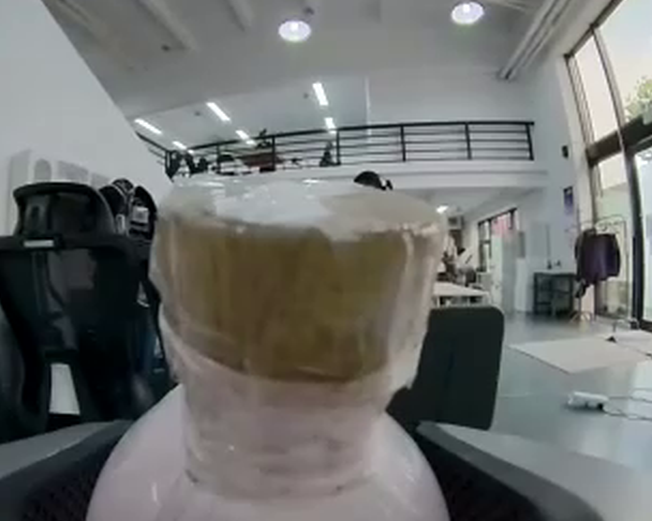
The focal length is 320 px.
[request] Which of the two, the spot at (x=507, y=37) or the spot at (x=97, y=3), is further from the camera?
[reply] I think the spot at (x=507, y=37).
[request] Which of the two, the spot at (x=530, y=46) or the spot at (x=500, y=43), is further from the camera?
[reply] I think the spot at (x=500, y=43).
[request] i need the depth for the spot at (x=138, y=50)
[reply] Approximately 4.67 metres.
